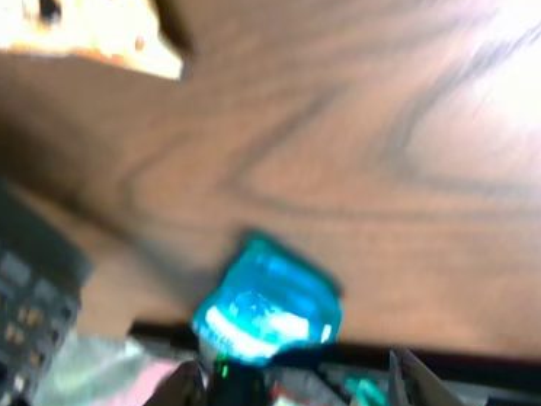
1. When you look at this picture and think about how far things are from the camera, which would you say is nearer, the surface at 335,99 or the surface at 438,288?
the surface at 335,99
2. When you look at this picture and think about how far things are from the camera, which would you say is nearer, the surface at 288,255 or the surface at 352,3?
the surface at 352,3
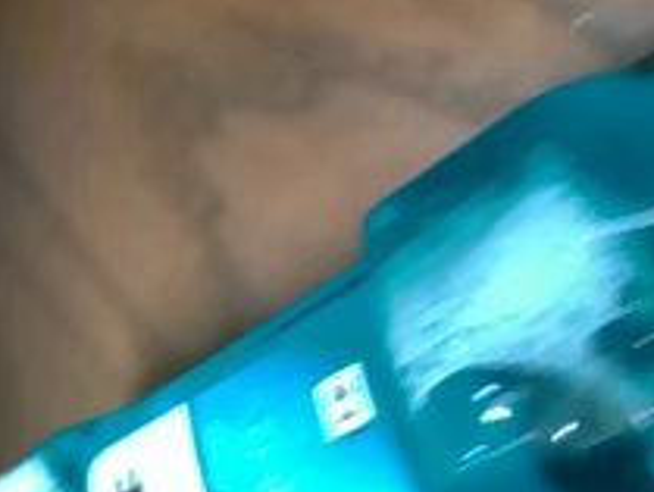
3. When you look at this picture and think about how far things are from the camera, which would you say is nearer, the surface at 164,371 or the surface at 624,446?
the surface at 624,446
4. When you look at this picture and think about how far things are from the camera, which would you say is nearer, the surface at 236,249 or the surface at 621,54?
the surface at 621,54
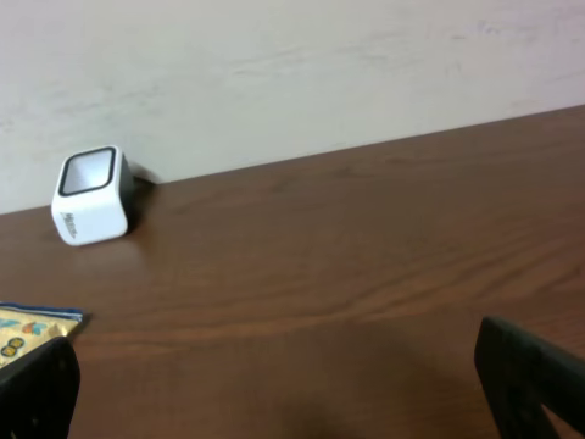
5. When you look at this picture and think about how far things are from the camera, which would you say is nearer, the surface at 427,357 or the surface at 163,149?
the surface at 427,357
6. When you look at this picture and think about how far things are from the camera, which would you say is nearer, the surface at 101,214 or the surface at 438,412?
the surface at 438,412
